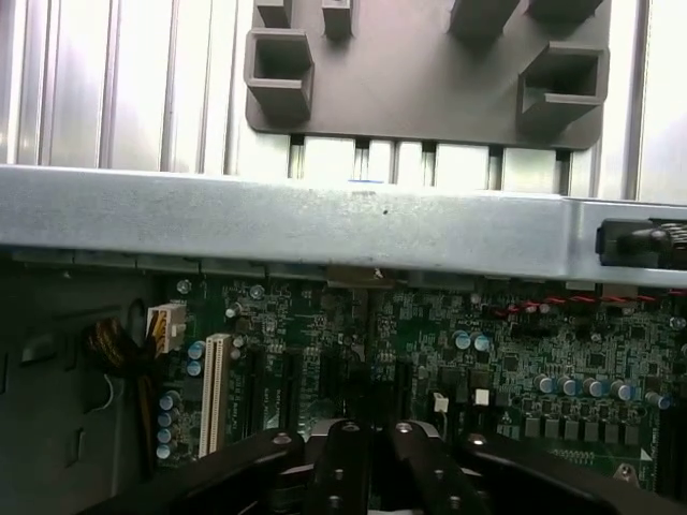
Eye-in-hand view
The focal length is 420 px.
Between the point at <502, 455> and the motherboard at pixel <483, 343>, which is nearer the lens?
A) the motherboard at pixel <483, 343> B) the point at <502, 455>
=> B
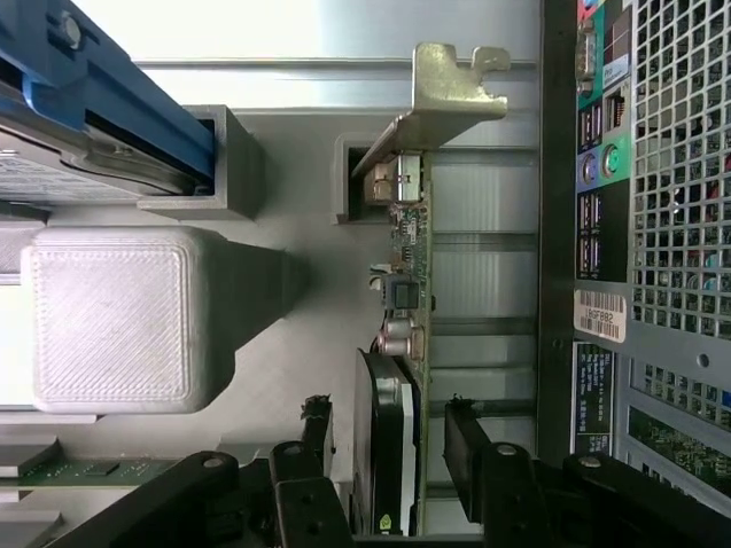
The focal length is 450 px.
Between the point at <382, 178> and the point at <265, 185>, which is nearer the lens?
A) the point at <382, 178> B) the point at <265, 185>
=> A
